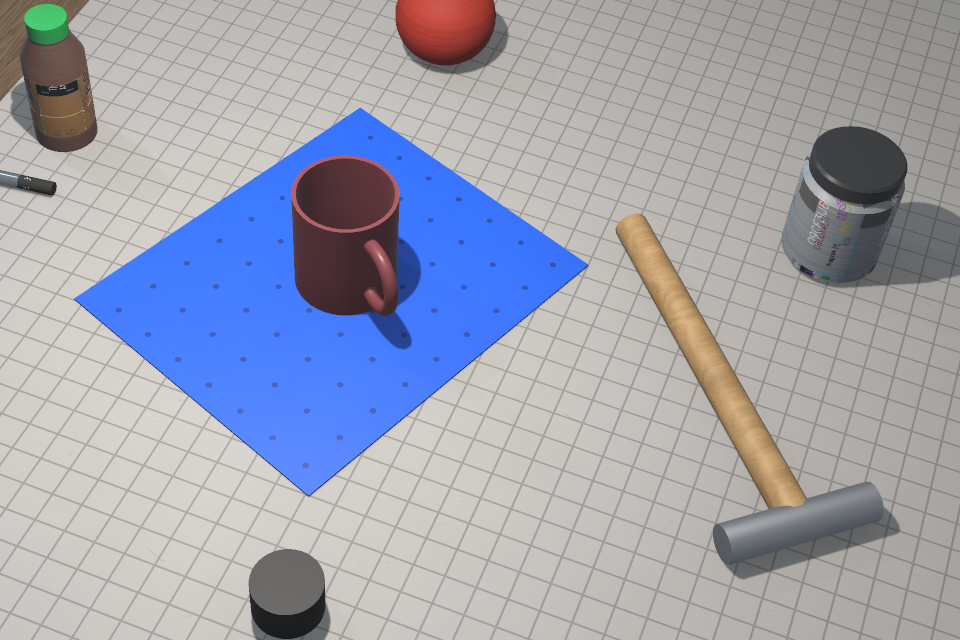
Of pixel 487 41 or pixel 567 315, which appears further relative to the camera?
pixel 487 41

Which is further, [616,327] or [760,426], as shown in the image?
[616,327]

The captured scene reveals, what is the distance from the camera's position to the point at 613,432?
3.538 ft

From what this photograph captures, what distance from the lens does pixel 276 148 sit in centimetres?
123.5

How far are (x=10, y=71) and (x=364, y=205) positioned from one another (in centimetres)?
126.5

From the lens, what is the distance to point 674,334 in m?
1.120

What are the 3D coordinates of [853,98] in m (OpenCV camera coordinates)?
(0.311, -0.185, 1.317)

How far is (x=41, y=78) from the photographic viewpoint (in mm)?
1161

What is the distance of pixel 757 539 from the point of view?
1.002 meters

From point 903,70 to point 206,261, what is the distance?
615mm

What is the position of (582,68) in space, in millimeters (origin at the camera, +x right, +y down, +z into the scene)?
(86, -210, 1319)

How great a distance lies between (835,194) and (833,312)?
9.6 centimetres

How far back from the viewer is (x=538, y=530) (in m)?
1.024

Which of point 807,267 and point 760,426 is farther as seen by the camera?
point 807,267

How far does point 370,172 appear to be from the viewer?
3.651 ft

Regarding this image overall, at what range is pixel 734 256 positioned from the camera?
3.909 feet

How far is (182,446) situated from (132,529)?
7.0 centimetres
